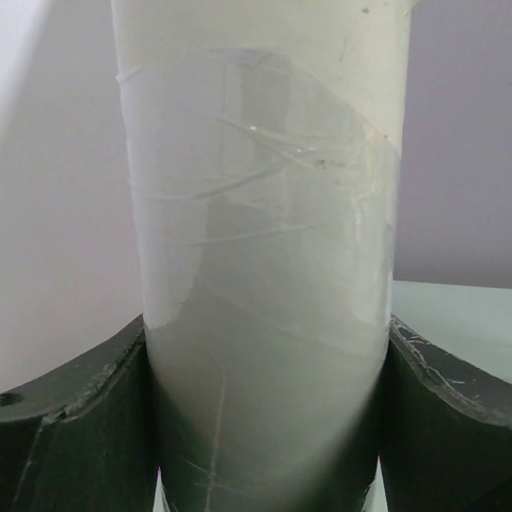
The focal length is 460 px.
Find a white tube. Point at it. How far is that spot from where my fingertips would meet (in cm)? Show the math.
Where the fingertips would meet: at (275, 312), depth ~ 14.9 cm
White tube: at (261, 80), depth ~ 7.6 cm
Ahead = object depth - fingertip depth = 7.6 - 14.9 = -7.3 cm
Right of the fingertips ~ -0.1 cm
Down from the fingertips ~ -4.7 cm
Distance = sqrt(ahead**2 + right**2 + down**2) = sqrt((-7.3)**2 + (-0.1)**2 + (-4.7)**2) = 8.7 cm
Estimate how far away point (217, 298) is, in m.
0.086
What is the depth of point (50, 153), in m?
0.712
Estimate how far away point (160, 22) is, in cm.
7.7
